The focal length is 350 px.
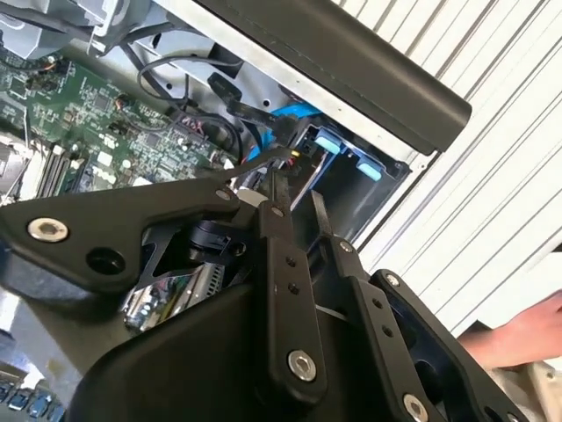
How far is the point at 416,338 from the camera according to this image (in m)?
0.10

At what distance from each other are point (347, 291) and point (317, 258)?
0.03 meters

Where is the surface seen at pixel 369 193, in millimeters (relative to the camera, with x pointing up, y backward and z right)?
(12, -261, 67)

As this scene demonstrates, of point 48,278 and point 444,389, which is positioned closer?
point 48,278

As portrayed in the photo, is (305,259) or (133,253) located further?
(305,259)

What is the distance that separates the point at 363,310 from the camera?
0.09m

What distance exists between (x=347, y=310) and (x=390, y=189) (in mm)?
150

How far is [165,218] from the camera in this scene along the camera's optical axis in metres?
0.09

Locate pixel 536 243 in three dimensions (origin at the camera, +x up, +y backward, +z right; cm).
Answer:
(-4.0, -41.0, 30.6)

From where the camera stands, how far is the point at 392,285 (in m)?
0.12

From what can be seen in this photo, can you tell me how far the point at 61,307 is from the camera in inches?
2.57

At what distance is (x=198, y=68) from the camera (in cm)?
25.5

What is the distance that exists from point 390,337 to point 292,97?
0.537 feet

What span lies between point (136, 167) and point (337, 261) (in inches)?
12.36

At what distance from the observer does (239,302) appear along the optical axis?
0.270 ft

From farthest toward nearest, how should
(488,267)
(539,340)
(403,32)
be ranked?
(539,340) > (488,267) > (403,32)

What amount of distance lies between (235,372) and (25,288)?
0.04 metres

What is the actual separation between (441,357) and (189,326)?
0.07 m

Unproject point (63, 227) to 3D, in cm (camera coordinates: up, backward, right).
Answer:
(-0.4, -7.0, -4.4)

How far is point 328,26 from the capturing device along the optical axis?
179mm

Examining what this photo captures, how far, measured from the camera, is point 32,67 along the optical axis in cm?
33.2

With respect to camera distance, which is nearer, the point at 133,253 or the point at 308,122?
the point at 133,253

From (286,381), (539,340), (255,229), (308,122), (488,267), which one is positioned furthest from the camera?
(539,340)
